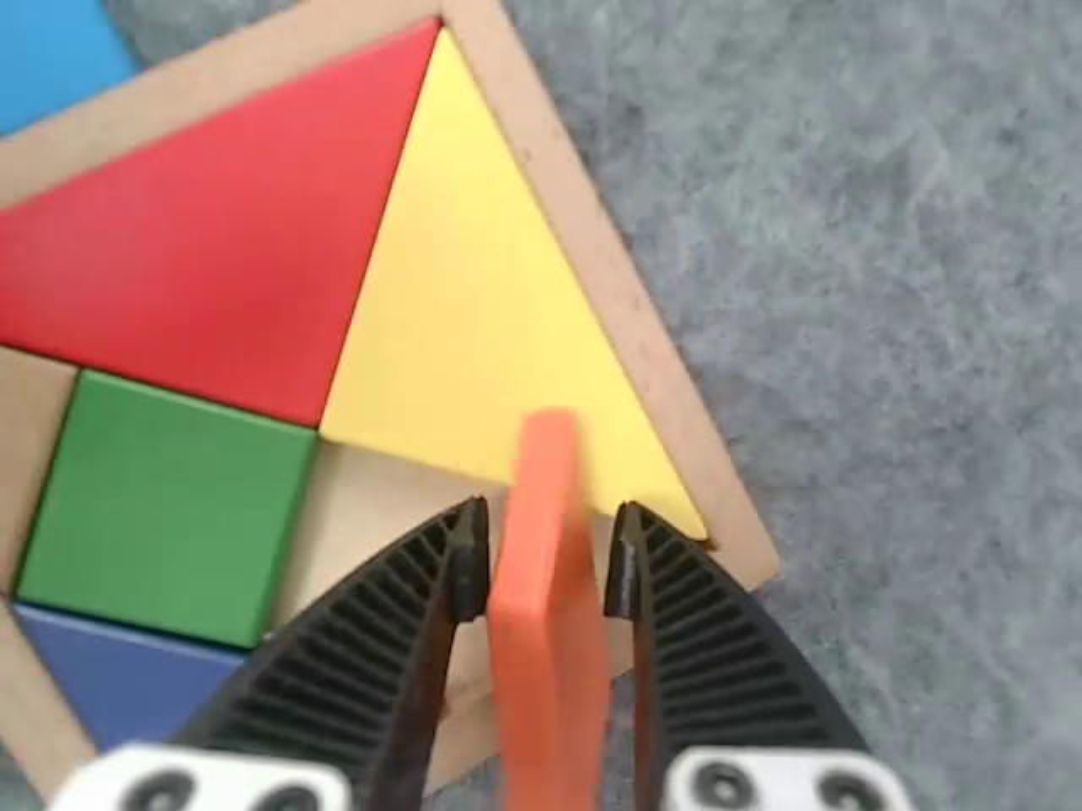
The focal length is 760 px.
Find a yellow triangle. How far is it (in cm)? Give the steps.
Location: (475, 288)
Edges: (324, 410), (577, 280)
Size in pixels = √((577 − 324)² + (410 − 280)²) = 284 px
Real size ≈ 4.6 cm
Depth = focal length × real size ÷ size in pixels = 760 × 4.6 ÷ 284 = 12.3 cm
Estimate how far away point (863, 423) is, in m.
0.15
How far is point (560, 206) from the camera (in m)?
0.13
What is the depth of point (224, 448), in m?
0.12
